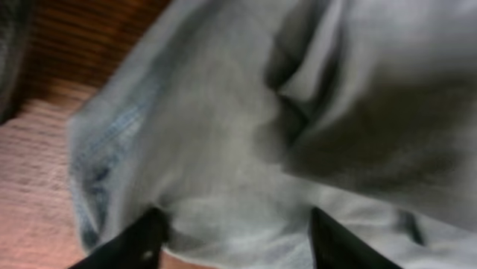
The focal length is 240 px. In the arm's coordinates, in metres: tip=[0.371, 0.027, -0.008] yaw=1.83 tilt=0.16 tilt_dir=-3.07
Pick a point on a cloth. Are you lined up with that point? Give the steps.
Cloth: pixel (272, 100)
Where the gripper would land: (236, 218)
Error right in the picture ≈ 0.012 m
Error up in the picture ≈ 0.048 m
Picture right, in the arm's axes = (cos(yaw), sin(yaw)) = (cos(1.83), sin(1.83)) = (-0.256, 0.967)
Picture up, in the arm's axes = (-sin(yaw), cos(yaw)) = (-0.967, -0.256)
Move = error right × picture right + error up × picture up = 0.012 × (-0.256, 0.967) + 0.048 × (-0.967, -0.256) = (-0.049, -0.001) m
Target = tip + move = (0.371, 0.027) + (-0.049, -0.001) = (0.322, 0.026) m
Length of the move = √((-0.049)² + (-0.001)²) = 0.049 m
Lined up (within 0.02 m)? 0.049 ≥ 0.02, so no
